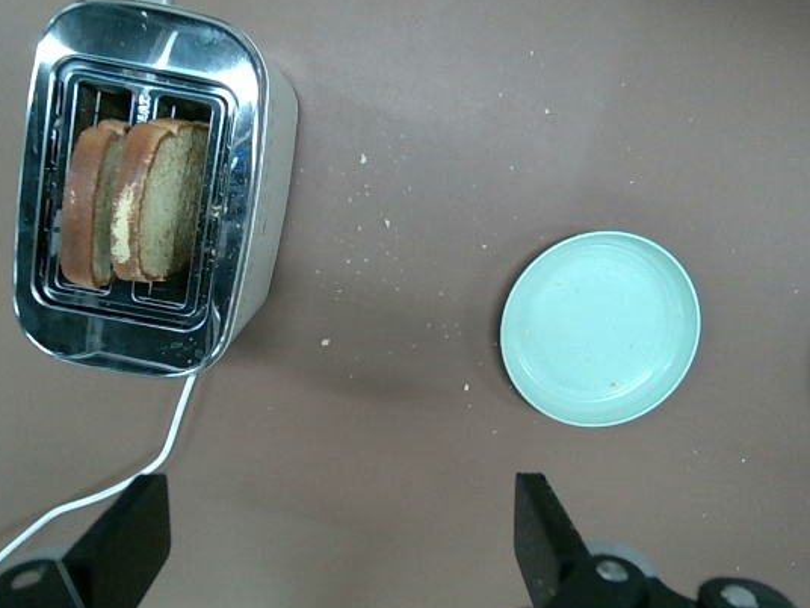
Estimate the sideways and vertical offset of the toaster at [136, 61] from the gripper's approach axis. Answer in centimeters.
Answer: It's 14.5 cm left and 17.2 cm up.
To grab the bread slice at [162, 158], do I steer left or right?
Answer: It's left for the bread slice at [162, 158].
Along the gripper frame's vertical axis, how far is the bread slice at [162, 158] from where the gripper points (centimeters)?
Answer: Go 10.9 cm up.
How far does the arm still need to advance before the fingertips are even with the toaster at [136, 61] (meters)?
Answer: 0.221 m.
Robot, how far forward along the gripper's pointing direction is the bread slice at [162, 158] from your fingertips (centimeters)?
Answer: 20.1 cm along the approach axis.
